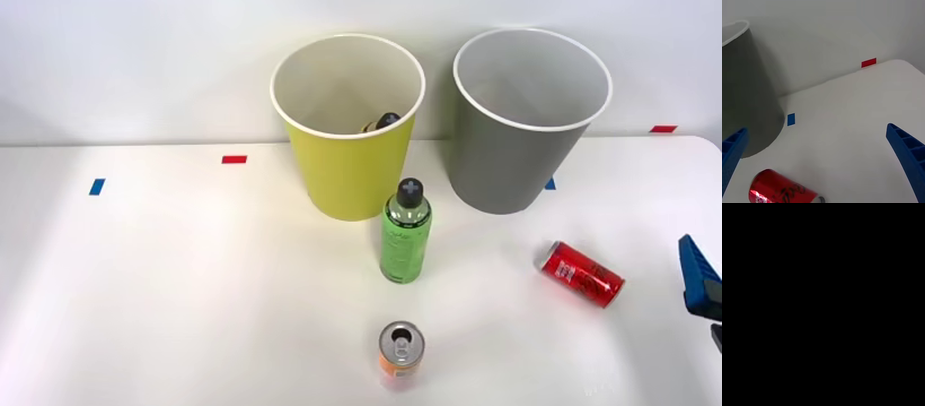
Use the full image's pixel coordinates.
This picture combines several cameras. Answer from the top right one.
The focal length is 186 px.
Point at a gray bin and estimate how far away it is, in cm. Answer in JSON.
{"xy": [738, 90], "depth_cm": 31.1}
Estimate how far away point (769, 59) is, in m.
0.465
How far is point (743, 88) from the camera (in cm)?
31.7
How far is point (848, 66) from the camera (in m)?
0.521
